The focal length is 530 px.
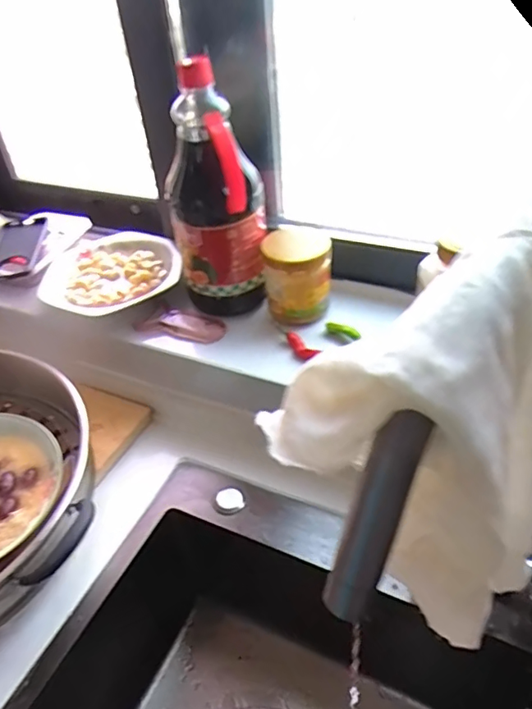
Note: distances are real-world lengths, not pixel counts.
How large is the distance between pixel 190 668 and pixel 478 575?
0.53 meters

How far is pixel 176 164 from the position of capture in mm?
602

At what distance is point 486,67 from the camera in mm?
819

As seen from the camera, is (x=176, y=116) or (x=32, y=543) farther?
(x=176, y=116)

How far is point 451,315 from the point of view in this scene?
8.23 inches

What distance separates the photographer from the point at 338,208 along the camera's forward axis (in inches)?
32.50

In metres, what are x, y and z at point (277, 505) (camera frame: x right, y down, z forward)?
(0.013, 0.172, 0.605)

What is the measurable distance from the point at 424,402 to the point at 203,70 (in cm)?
47.5

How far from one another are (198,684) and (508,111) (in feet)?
3.11

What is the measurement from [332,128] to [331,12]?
13.8 centimetres

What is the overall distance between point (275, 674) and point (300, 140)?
0.69m

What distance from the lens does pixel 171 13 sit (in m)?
0.63

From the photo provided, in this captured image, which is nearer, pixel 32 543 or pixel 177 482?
pixel 32 543

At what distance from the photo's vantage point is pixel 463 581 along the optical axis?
0.866ft

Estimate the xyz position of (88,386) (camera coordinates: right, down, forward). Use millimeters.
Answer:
(-248, 45, 738)

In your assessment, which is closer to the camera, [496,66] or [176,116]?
[176,116]

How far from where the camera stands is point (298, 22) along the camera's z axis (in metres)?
0.64

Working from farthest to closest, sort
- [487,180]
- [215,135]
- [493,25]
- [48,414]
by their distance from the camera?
[487,180], [493,25], [48,414], [215,135]

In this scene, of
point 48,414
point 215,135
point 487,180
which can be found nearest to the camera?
point 215,135

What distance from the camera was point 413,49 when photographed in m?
0.77

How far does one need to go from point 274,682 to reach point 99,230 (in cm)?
69.1

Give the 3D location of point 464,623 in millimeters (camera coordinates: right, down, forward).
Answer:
(107, 145, 286)

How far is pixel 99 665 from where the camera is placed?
0.58 m
